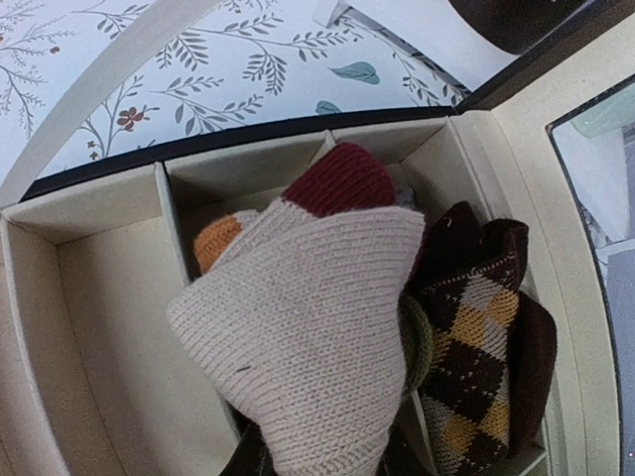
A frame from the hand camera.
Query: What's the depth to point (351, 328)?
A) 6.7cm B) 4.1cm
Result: A
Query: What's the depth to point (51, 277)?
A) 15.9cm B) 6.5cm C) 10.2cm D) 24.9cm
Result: C
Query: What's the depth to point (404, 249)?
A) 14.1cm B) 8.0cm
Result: B
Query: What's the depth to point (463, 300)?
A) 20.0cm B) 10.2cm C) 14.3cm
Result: B
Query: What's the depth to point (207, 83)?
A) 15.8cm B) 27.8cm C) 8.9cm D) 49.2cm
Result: A
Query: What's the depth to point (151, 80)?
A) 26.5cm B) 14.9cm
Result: B
